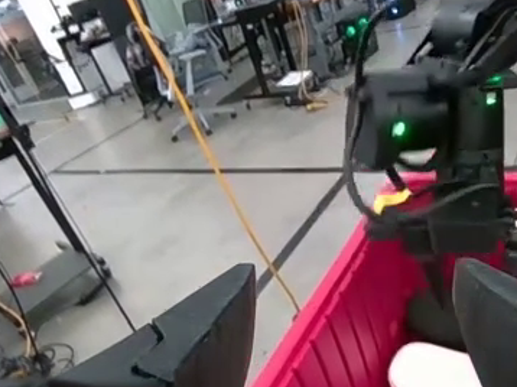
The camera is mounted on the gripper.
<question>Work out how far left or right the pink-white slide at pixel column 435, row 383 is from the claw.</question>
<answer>12.4 centimetres right.</answer>
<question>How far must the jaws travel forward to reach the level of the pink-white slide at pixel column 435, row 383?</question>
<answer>30.2 centimetres.</answer>
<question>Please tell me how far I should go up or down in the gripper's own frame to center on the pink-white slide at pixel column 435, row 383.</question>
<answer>30.4 centimetres down.</answer>
